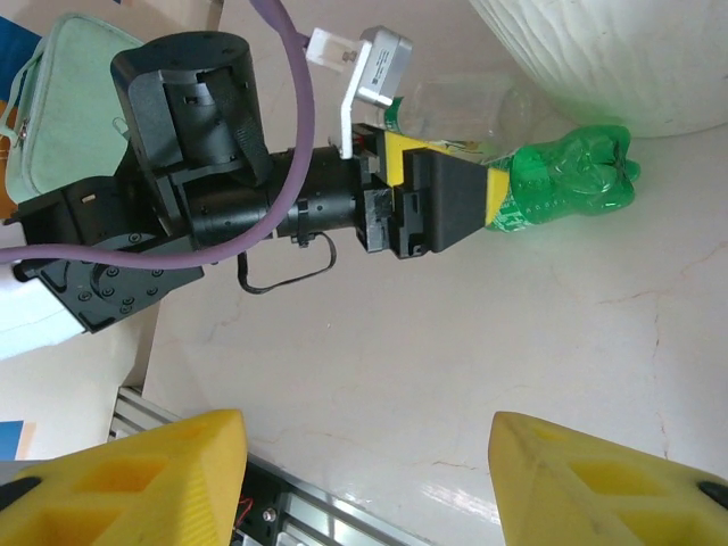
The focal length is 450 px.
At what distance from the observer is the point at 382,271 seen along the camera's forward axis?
1.489 feet

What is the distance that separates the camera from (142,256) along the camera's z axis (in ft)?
0.720

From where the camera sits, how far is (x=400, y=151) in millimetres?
261

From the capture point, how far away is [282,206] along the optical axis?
0.206 meters

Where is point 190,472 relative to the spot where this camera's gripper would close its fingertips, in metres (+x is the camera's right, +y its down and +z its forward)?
(-0.027, -0.003, -0.026)

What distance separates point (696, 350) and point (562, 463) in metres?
0.289

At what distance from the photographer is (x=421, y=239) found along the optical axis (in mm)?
275

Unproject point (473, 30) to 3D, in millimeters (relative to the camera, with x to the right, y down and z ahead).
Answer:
(110, -240, 438)

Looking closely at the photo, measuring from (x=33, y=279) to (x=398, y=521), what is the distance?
0.341 m

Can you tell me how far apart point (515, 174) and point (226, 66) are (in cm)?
20.8

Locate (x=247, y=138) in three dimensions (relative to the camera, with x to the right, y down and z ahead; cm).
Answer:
(-5.8, -6.8, 22.6)

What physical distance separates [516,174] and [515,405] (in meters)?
0.179

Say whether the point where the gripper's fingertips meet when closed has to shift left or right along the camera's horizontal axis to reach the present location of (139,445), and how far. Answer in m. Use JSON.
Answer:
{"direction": "left", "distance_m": 0.039}

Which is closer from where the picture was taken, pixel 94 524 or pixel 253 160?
pixel 94 524

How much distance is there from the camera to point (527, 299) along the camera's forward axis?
14.22 inches

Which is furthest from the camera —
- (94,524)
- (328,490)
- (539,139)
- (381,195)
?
(328,490)

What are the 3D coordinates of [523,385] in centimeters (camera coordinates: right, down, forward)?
(12.8, 8.8, 35.1)

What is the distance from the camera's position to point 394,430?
414 millimetres

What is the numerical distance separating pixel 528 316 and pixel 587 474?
0.303 metres

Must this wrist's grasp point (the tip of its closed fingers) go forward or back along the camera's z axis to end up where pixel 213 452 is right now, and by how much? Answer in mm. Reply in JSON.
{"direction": "back", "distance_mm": 18}

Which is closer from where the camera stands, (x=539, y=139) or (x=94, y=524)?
(x=94, y=524)

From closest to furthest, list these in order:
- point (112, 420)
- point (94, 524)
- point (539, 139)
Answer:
point (94, 524) → point (539, 139) → point (112, 420)

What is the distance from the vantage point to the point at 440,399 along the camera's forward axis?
1.284 feet

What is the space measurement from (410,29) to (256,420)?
0.479 metres

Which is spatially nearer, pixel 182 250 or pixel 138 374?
pixel 182 250

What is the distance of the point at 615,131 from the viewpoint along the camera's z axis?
0.292m

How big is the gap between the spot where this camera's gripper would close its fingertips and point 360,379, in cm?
36.1
